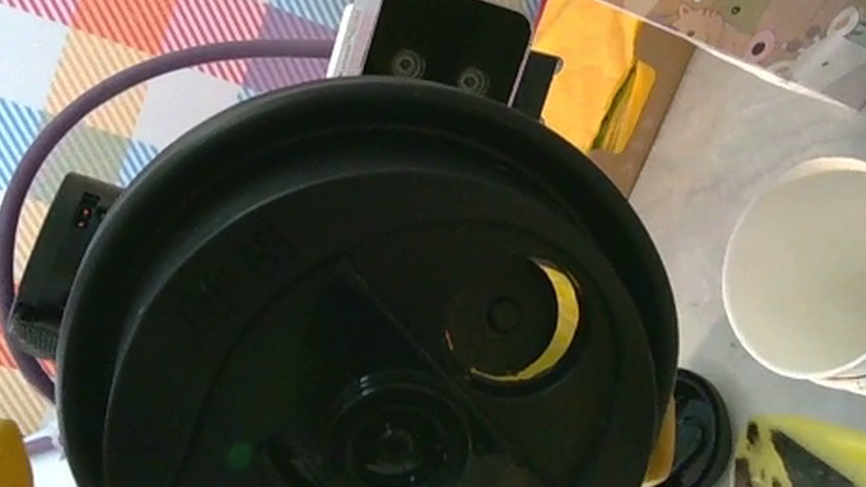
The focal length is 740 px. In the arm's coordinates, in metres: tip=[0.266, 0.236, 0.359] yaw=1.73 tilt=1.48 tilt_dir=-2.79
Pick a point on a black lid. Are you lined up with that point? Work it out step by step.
Black lid: at (312, 297)
Where the gripper would land if lowered straight down: (380, 454)
Gap right in the picture ≈ 0.016 m, ignoring height (the point only appears left of the landing spot because of the viewpoint)
Gap up in the picture ≈ 0.009 m
Picture right, in the arm's axes = (cos(yaw), sin(yaw)) = (cos(1.73), sin(1.73)) = (-0.159, 0.987)
Picture up, in the arm's axes = (-sin(yaw), cos(yaw)) = (-0.987, -0.159)
Move = gap right * picture right + gap up * picture up = 0.016 * (-0.159, 0.987) + 0.009 * (-0.987, -0.159) = (-0.011, 0.014) m
Goal = tip + move = (0.266, 0.236) + (-0.011, 0.014) = (0.255, 0.250) m
Length of the move = sqrt((-0.011)^2 + 0.014^2) = 0.018 m
Lined up (within 0.02 m)? 0.018 < 0.02, so yes
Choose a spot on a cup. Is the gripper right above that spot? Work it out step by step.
Cup: at (838, 277)
Where the gripper would land if lowered straight down: (380, 454)
Gap right in the picture ≈ -0.049 m, ignoring height (the point only appears right of the landing spot because of the viewpoint)
Gap up in the picture ≈ 0.179 m
Picture right, in the arm's axes = (cos(yaw), sin(yaw)) = (cos(1.73), sin(1.73)) = (-0.159, 0.987)
Picture up, in the arm's axes = (-sin(yaw), cos(yaw)) = (-0.987, -0.159)
Move = gap right * picture right + gap up * picture up = -0.049 * (-0.159, 0.987) + 0.179 * (-0.987, -0.159) = (-0.169, -0.077) m
Goal = tip + move = (0.266, 0.236) + (-0.169, -0.077) = (0.097, 0.159) m
Length of the move = sqrt((-0.169)^2 + (-0.077)^2) = 0.186 m
Lined up (within 0.02 m)? 0.186 >= 0.02, so no
